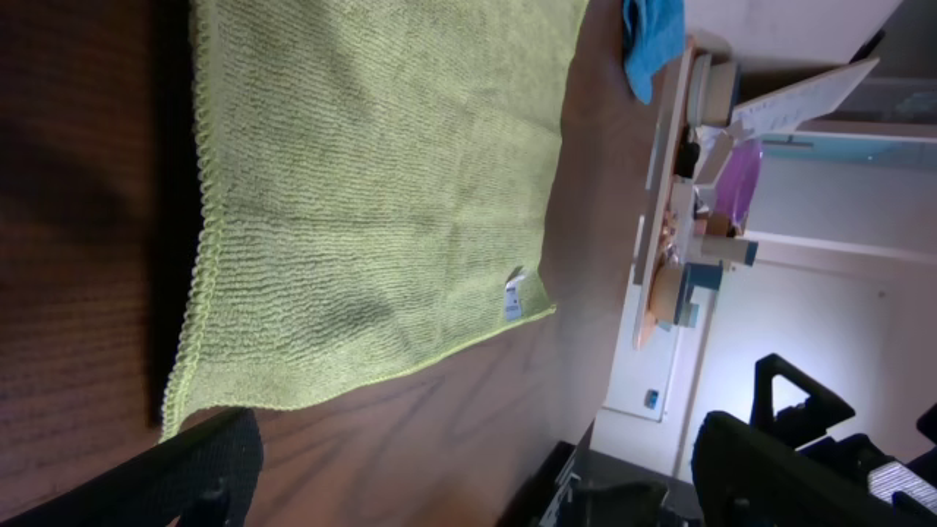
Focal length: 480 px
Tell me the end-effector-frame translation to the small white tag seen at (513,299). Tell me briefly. You'd move 3.0 cm right, 10.2 cm down and 22.7 cm forward.
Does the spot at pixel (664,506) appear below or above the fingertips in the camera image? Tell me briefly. The spot at pixel (664,506) appears below the fingertips in the camera image.
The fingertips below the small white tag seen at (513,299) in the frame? Yes.
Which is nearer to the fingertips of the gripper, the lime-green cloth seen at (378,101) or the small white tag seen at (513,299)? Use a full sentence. Measured against the lime-green cloth seen at (378,101) and the small white tag seen at (513,299), the gripper tips sit closer to the lime-green cloth.
